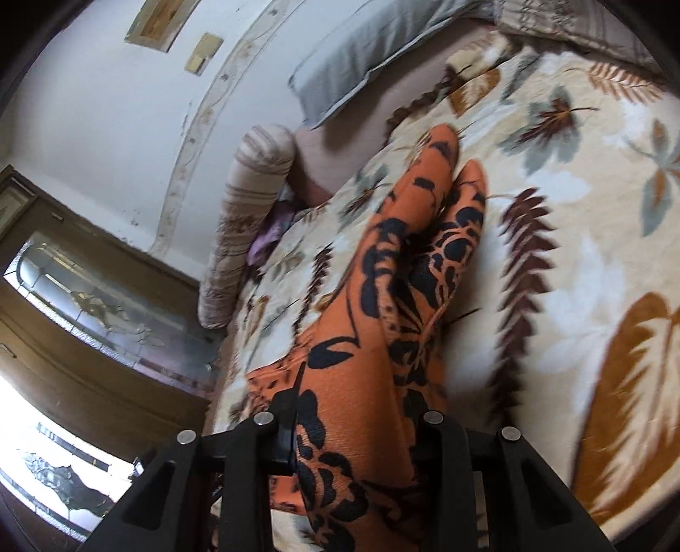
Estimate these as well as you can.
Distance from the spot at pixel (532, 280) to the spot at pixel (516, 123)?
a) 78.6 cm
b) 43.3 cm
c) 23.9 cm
c
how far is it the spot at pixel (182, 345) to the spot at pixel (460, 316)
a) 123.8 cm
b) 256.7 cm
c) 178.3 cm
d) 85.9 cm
a
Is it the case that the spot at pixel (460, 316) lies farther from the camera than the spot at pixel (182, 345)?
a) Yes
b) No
b
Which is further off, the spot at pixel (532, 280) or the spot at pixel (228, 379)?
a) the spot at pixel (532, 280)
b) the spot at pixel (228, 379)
b
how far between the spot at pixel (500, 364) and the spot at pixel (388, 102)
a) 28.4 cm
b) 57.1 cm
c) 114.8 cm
b
